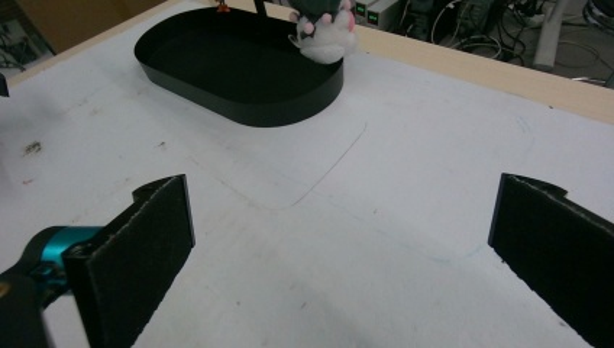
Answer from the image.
I'm wondering how far the spot at (x=225, y=131) is from the spot at (x=432, y=303). (Unit: m) approx. 0.244 m
What's the z-distance of the spot at (x=416, y=52) from the camera? (Unit: m) approx. 0.409 m
Please report the distance between the lens and the spot at (x=84, y=158). (Unit: m) approx. 0.327 m
Camera-to-spot at (x=55, y=189) range? (Unit: m) approx. 0.304 m
How far is the spot at (x=485, y=70) from where the picture was taken? (Unit: m) approx. 0.370 m
Tell me the distance from the viewpoint to the spot at (x=432, y=303). (Unit: m) approx. 0.198 m
Tell me how far into the scene the spot at (x=384, y=141) sits, measured from the camera. (Unit: m) approx. 0.291 m
